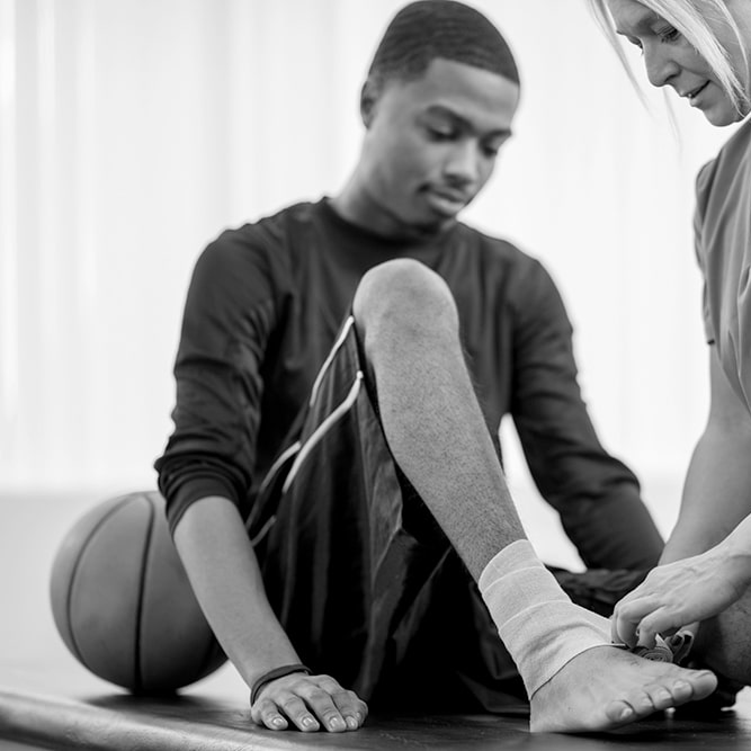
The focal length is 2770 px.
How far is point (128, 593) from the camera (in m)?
2.693
